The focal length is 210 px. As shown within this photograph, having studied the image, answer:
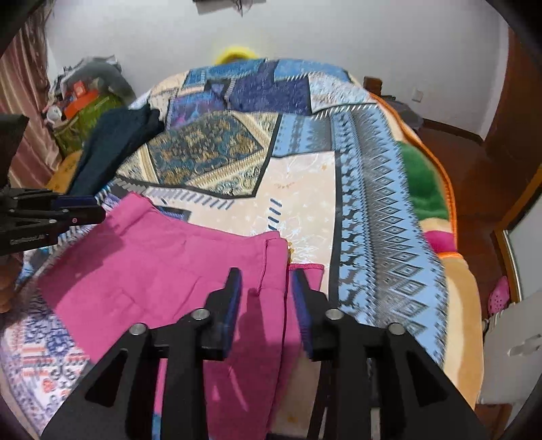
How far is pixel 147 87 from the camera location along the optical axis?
1.168m

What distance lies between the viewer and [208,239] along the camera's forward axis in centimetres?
19.4

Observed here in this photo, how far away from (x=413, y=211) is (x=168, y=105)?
641 millimetres

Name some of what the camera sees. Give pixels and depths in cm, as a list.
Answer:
- dark garment [112,149]: 31.7 cm
- pants [163,271]: 17.0 cm
- bedspread [305,190]: 23.0 cm

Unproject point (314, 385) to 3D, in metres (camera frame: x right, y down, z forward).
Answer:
(0.033, 0.107, 0.106)

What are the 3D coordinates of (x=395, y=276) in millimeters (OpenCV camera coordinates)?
(93, 37, 125)

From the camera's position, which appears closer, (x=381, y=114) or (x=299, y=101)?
(x=381, y=114)

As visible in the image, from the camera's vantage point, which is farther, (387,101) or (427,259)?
(387,101)

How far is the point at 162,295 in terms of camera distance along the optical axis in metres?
0.154

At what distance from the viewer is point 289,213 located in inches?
8.60

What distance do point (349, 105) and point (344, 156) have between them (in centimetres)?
14.9

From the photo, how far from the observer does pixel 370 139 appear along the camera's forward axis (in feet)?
0.823

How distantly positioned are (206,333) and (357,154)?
0.824 feet

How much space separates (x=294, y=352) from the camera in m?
0.119

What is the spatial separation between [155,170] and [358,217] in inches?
11.12

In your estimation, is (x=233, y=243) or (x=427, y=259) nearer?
(x=427, y=259)

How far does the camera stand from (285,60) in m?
0.494

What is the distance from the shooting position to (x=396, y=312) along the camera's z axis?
0.110 m
